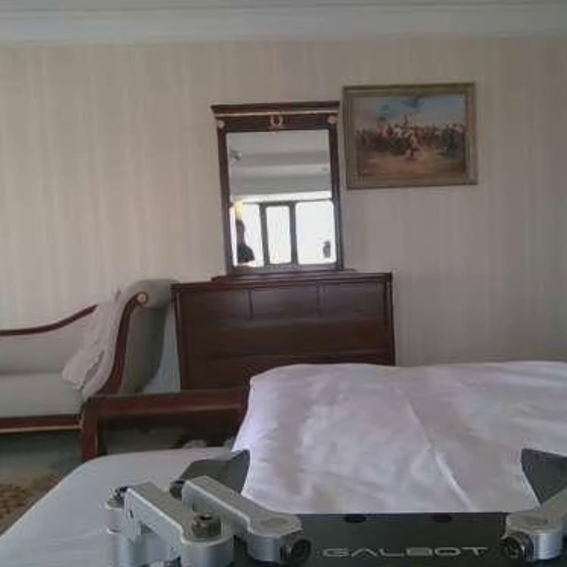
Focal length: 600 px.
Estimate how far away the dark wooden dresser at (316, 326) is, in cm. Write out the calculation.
True span ~ 113.4 cm
Opposite edges: (178, 335), (392, 322)
Span in pixels = sqrt((392 - 178)**2 + (335 - 322)**2) = 214 px
Depth = focal length * true span / span in pixels = 600 * 113.4 / 214 = 317.9 cm
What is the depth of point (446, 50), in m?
3.588
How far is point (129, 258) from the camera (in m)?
3.543
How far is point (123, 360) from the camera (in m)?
2.888
